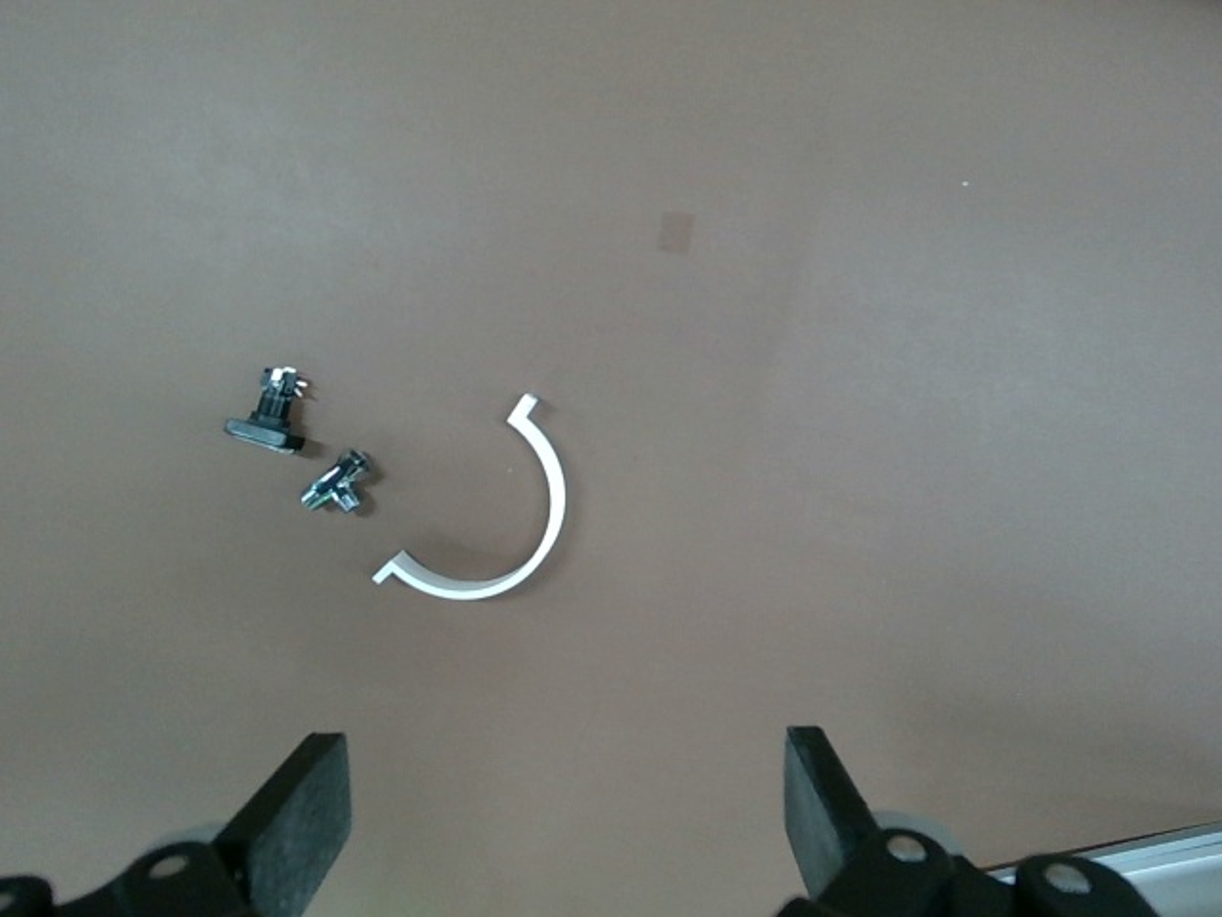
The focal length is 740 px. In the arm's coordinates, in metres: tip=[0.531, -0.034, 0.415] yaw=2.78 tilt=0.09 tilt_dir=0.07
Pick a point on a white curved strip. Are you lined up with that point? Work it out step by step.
White curved strip: pixel (464, 591)
Going straight down, the gripper lands at: (647, 479)
Gap right in the image ≈ -0.147 m
Gap up in the image ≈ -0.087 m
Image right, in the arm's axes = (cos(yaw), sin(yaw)) = (cos(2.78), sin(2.78)) = (-0.935, 0.354)
Image up, in the arm's axes = (-sin(yaw), cos(yaw)) = (-0.354, -0.935)
Move = gap right · image right + gap up · image up = -0.147 · (-0.935, 0.354) + (-0.087) · (-0.354, -0.935) = (0.168, 0.029) m
Target = tip + move = (0.531, -0.034) + (0.168, 0.029) = (0.699, -0.005) m
Length of the move = √(0.168² + 0.029²) = 0.170 m
Lined up (within 0.02 m)? 0.170 ≥ 0.02, so no
